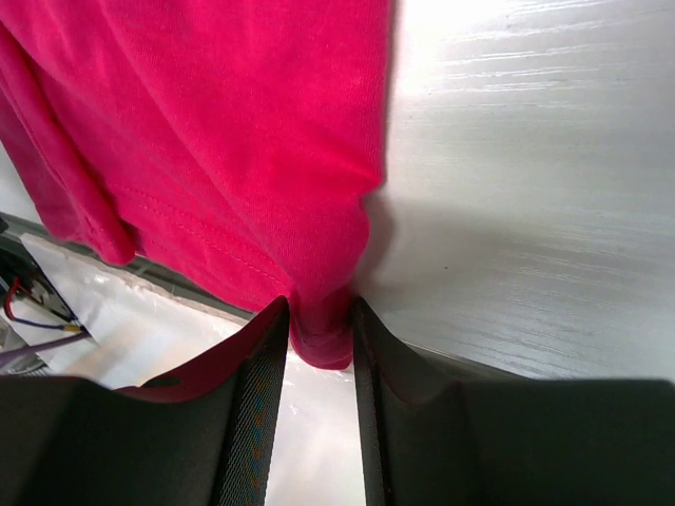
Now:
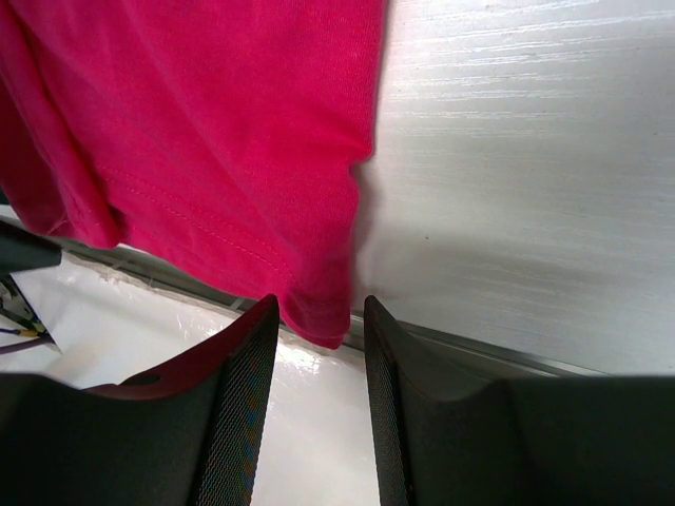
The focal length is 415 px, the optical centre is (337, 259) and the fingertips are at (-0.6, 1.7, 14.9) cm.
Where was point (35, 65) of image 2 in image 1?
[38, 88]
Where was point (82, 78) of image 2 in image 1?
[83, 102]
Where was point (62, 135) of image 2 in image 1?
[71, 157]
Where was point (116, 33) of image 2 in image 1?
[112, 57]
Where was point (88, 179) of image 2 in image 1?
[99, 197]
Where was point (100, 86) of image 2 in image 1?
[101, 110]
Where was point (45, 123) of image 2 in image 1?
[53, 146]
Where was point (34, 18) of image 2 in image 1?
[30, 43]
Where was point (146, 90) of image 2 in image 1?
[145, 114]
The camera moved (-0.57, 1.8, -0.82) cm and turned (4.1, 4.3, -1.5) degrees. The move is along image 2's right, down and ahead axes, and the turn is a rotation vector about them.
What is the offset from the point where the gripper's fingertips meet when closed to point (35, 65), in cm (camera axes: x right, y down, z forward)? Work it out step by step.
In image 1: (38, 88)
Lens distortion: small
Corrected for the turn = (38, 88) rotated by (-4.1, -4.3, 1.5) degrees = (2, 105)
Shift in y = 105 - 65 = 40 px
Pixels from centre = 105 - 259 = -154 px
Depth = (focal length × move down - pixels from centre × move ahead) / shift = (415 × 1.8 - (-154) × (-0.82)) / 40 = (747 - 126.28) / 40 = 620.72 / 40 = 15.5 cm
Right of the camera ≈ -11.5 cm
Down from the camera ≈ -7.3 cm
From the fingertips = (right, down, depth) - fingertips = (-11.5, -7.3, 15.5) - (-0.6, 1.7, 14.9) = (-10.9, -9.0, 0.6) cm
Would the fingertips close on that exact spot? no
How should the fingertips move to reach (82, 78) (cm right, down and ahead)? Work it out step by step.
In image 1: (83, 102)
Lens distortion: small
Corrected for the turn = (83, 102) rotated by (-4.1, -4.3, 1.5) degrees = (49, 121)
Shift in y = 121 - 78 = 43 px
Pixels from centre = 121 - 259 = -138 px
Depth = (focal length × move down - pixels from centre × move ahead) / shift = (415 × 1.8 - (-138) × (-0.82)) / 43 = (747 - 113.16) / 43 = 633.84 / 43 = 14.7 cm
Right of the camera ≈ -9.2 cm
Down from the camera ≈ -6.5 cm
From the fingertips = (right, down, depth) - fingertips = (-9.2, -6.5, 14.7) - (-0.6, 1.7, 14.9) = (-8.6, -8.2, -0.2) cm
Would the fingertips close on that exact spot? no
